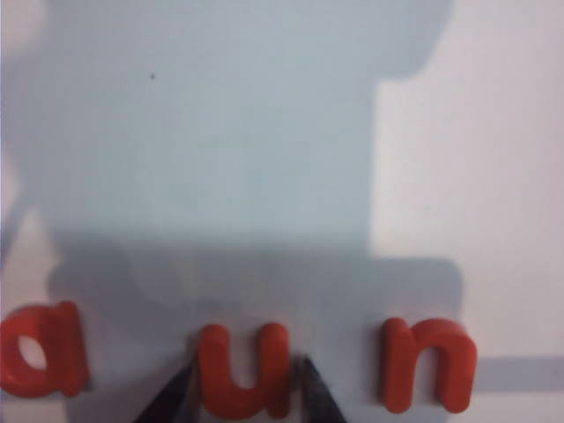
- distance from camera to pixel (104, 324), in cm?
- 9.8 centimetres.
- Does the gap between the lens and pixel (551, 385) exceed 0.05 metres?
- Yes.
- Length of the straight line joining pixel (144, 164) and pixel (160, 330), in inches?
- 1.6 inches.
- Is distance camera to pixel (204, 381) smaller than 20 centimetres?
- Yes.
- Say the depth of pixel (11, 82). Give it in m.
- 0.085 metres.
